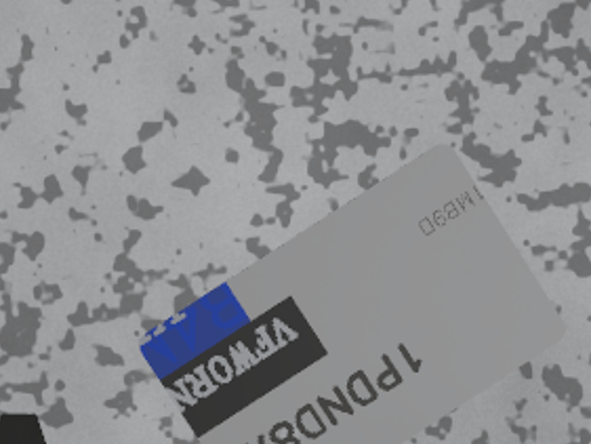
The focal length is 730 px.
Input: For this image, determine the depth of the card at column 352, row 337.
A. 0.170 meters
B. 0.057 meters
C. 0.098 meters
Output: A
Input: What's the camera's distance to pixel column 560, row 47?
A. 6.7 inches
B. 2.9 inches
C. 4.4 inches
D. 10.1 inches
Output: A
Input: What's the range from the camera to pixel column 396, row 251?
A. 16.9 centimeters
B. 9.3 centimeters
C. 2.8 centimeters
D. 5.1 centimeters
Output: A
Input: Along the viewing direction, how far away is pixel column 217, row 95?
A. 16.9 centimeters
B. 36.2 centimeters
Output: A
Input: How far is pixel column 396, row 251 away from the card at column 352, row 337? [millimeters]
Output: 22 millimeters
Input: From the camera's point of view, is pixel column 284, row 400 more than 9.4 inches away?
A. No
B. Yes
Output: A
